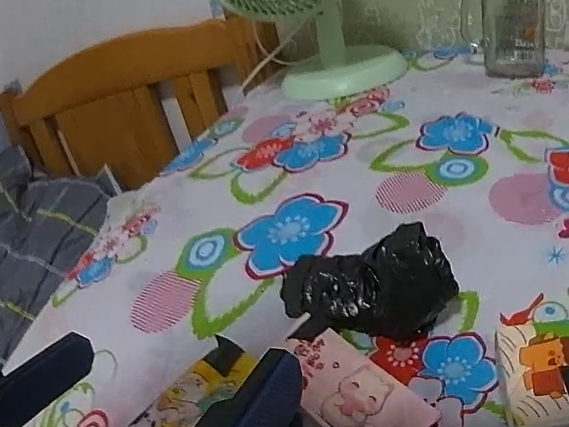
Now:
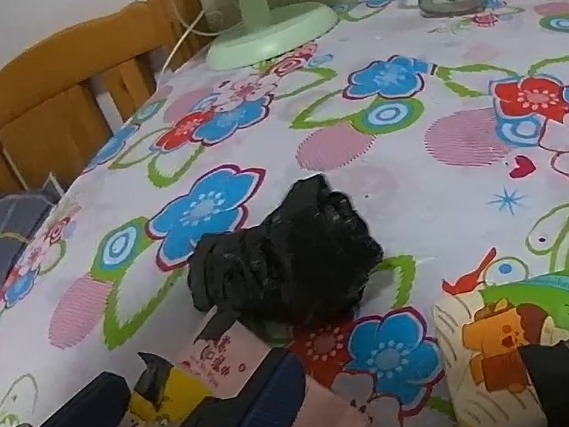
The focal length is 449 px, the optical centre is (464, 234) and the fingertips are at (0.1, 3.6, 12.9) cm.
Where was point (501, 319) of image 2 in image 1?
[548, 346]
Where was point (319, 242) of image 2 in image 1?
[416, 275]
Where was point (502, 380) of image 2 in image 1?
[546, 389]
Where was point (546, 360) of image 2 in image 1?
out of view
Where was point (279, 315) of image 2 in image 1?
[366, 328]
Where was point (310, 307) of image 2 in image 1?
[396, 324]
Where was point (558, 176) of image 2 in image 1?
out of view
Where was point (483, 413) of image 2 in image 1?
[531, 410]
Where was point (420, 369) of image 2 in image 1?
[479, 380]
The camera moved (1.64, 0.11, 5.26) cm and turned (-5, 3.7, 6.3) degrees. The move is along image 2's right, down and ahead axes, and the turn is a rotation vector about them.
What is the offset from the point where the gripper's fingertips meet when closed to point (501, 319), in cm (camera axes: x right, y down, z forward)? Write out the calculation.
Match in image 1: (548, 346)
Lens distortion: too large to triangulate
Estimated depth ≈ 13.9 cm
Right of the camera = (x − centre x) × depth / focal length = (501 − 464) × 13.9 / 449 = 1.1 cm
Down from the camera = (y − centre y) × depth / focal length = (319 − 234) × 13.9 / 449 = 2.6 cm
Offset = (right, down, depth) − fingertips = (1.1, 2.6, 13.9) − (0.1, 3.6, 12.9) = (1.0, -1.0, 1.0) cm
If I closed now, would that point be between the fingertips? maybe
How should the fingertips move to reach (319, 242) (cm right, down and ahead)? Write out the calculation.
Match in image 1: (416, 275)
Lens distortion: too large to triangulate
Estimated depth ≈ 15.5 cm
Right of the camera ≈ -5.2 cm
Down from the camera ≈ 0.3 cm
Offset = (right, down, depth) − fingertips = (-5.2, 0.3, 15.5) − (0.1, 3.6, 12.9) = (-5.3, -3.3, 2.6) cm
If I closed now, would that point be between the fingertips? no
